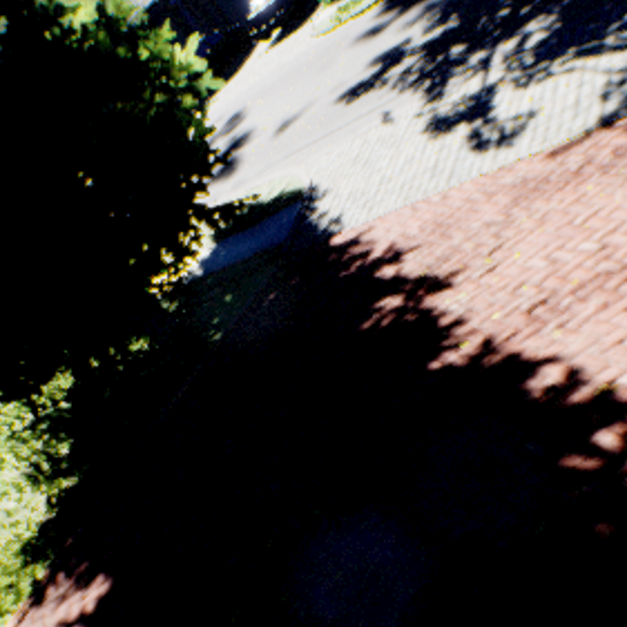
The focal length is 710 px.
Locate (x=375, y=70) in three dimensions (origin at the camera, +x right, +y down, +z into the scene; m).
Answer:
(1.37, -5.29, 17.11)

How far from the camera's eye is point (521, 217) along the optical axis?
830 centimetres

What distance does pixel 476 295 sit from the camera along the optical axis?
24.2 ft

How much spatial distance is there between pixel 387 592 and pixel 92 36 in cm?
747

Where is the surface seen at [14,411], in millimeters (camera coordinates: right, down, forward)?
(-5350, 1811, 12452)

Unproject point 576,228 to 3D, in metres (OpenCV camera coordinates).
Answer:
(2.59, -0.77, 7.35)

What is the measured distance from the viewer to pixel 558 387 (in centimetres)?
543

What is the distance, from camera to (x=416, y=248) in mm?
9309

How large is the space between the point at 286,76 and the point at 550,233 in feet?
54.8

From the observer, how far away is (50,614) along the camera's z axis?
6.90 meters

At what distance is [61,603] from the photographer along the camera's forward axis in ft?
22.8

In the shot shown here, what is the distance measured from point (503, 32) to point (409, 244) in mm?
6062

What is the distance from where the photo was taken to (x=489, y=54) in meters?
13.2

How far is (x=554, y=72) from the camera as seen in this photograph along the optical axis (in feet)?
35.7

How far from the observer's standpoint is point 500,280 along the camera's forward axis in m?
7.36

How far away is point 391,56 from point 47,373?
1090 centimetres
